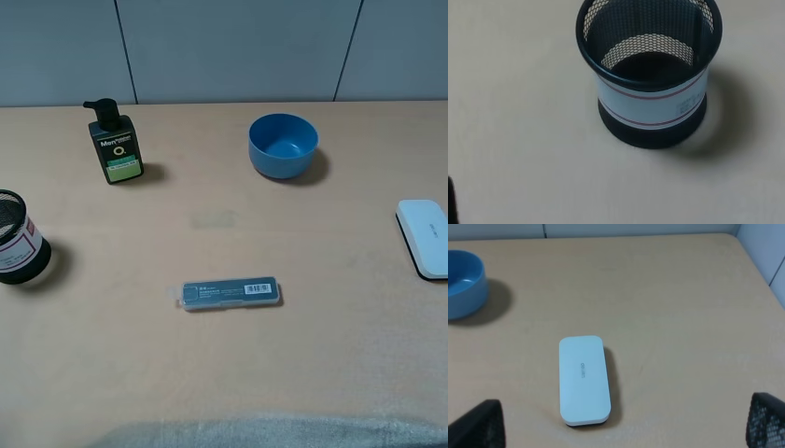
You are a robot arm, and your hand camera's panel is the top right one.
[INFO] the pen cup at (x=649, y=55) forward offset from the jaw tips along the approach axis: 25.2 centimeters
